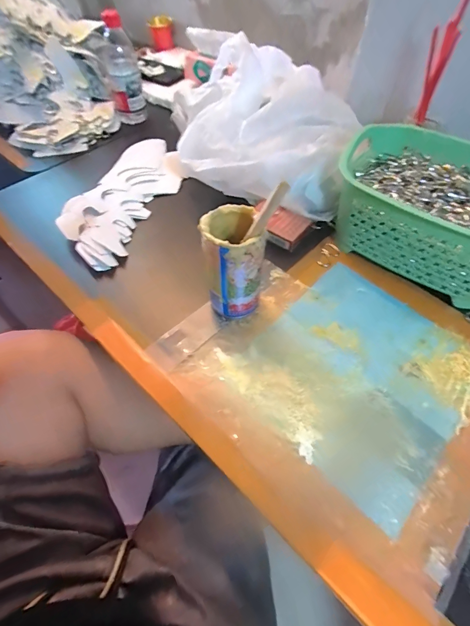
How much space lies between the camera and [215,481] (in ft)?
1.532

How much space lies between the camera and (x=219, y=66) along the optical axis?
1.989ft

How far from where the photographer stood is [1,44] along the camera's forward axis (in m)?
0.635

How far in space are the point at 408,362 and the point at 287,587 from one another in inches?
33.23

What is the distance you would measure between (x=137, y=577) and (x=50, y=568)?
92 mm

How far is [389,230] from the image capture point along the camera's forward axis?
0.415m

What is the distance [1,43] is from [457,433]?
0.968 metres

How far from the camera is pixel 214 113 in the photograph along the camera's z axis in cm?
49.6

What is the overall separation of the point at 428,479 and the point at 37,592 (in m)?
0.412

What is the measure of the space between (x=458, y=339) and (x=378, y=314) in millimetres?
98

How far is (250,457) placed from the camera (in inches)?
13.04

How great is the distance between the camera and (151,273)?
498 millimetres

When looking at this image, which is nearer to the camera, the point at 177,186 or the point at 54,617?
the point at 54,617

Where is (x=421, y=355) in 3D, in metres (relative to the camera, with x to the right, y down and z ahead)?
(0.220, 0.050, 0.395)

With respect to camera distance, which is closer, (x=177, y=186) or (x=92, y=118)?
(x=177, y=186)

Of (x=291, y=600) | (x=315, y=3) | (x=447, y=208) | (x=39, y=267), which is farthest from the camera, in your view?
(x=291, y=600)

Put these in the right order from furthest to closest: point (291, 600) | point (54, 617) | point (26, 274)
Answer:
point (26, 274) → point (291, 600) → point (54, 617)

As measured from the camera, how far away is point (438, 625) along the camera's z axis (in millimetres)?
255

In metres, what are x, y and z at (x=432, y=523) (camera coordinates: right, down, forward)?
(0.173, 0.184, 0.293)

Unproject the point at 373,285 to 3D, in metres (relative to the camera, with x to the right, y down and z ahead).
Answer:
(0.190, -0.038, 0.460)

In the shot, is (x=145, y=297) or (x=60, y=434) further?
(x=145, y=297)

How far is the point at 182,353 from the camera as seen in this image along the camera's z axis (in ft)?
1.296

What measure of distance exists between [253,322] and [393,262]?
0.678 feet
